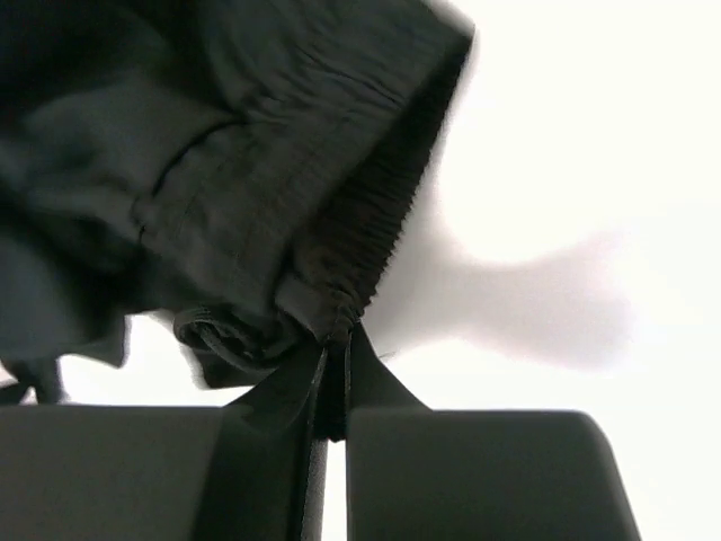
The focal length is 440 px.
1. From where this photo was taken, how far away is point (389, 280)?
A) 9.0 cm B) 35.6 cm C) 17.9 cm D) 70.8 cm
C)
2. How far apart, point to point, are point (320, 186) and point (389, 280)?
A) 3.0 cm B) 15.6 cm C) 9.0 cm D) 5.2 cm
D)
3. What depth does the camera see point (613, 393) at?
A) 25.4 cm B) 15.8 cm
B)
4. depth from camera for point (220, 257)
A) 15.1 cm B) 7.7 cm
A)
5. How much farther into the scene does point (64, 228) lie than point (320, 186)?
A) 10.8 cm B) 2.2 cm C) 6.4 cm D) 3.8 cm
D)
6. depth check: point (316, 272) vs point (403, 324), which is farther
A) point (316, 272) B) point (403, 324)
B)
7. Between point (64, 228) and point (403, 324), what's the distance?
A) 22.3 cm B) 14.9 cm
B)
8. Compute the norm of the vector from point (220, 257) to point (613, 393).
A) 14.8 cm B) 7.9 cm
A)
